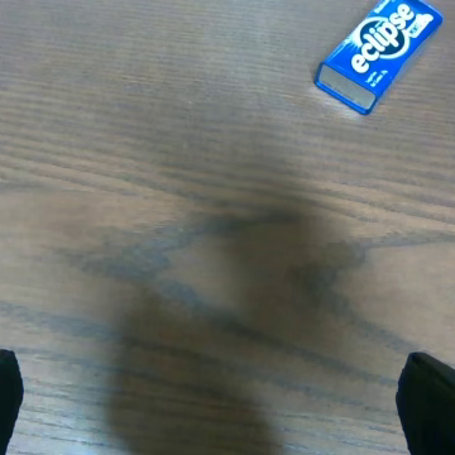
Would the gripper still be short of the blue Eclipse gum pack after advancing 30 centimetres in the direction it points? Yes or no?
=> No
In the image, to point at the blue Eclipse gum pack, up or down for the end effector?
=> up
Tell me the sideways offset of the blue Eclipse gum pack relative to the end effector. In centimeters, please. Number only. Positive means right.
=> 9.7
